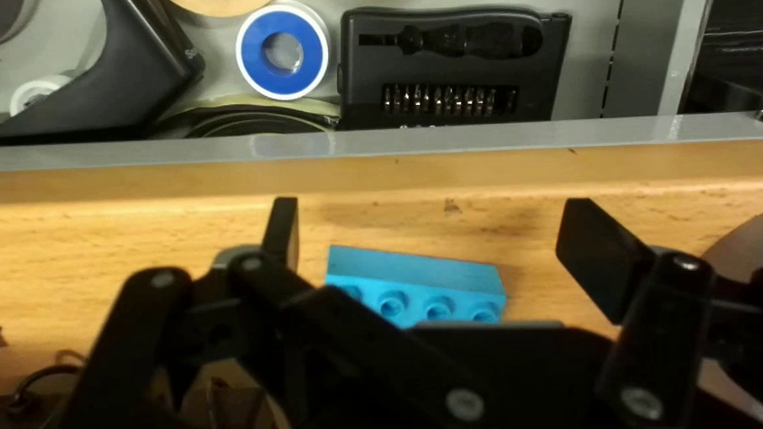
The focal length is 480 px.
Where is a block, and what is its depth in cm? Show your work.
Pixel: (412, 288)
Edges: (325, 281), (504, 303)
Span in pixels = sqrt((504 - 325)^2 + (303 - 281)^2) = 180 px
True span ≈ 6.9 cm
Distance from the camera = focal length * true span / span in pixels = 480 * 6.9 / 180 = 18.4 cm
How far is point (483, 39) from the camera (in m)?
0.300
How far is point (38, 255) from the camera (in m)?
0.199
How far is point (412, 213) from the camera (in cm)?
18.8
